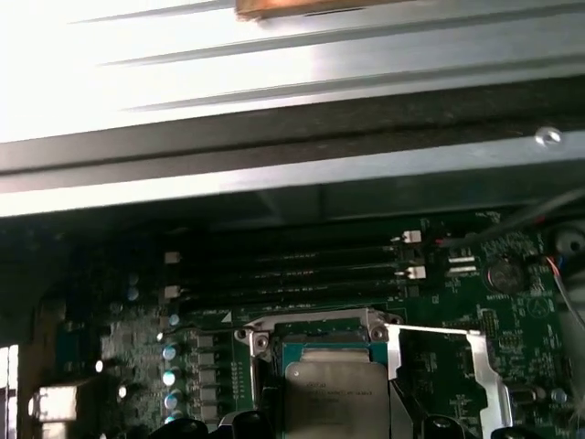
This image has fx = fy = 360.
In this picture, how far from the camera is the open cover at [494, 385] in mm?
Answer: About 159 mm
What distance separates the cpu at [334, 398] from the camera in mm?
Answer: About 136 mm
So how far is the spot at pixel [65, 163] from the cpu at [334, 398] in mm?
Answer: About 118 mm
